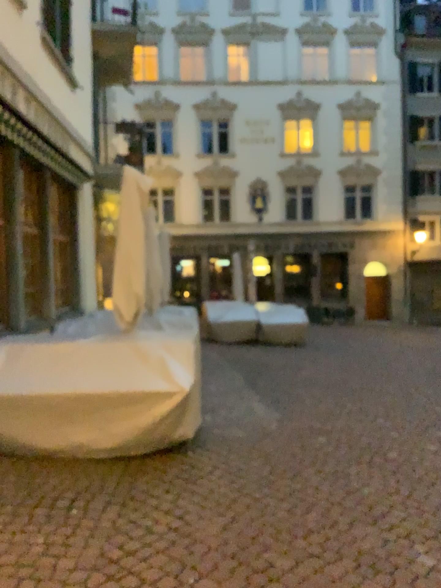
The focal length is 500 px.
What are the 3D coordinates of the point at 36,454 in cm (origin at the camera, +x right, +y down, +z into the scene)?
(-142, 130, 387)

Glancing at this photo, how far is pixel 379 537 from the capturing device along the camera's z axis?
9.36 feet

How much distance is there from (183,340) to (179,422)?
70 centimetres

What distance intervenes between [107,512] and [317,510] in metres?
1.31

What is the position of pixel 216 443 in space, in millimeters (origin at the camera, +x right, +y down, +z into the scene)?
(-32, 1353, 4316)

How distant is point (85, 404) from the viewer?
383cm

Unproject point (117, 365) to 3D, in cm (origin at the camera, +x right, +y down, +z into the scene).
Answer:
(-82, 63, 400)

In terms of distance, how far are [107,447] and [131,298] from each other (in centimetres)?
127

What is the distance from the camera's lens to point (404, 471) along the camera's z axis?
3.90m

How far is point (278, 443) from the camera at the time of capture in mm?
4402

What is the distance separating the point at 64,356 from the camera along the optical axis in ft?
13.3

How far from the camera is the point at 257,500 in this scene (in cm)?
325

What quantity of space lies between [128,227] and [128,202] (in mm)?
218

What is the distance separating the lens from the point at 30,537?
2.69 metres

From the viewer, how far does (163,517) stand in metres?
2.97

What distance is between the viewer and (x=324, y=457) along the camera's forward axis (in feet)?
13.5
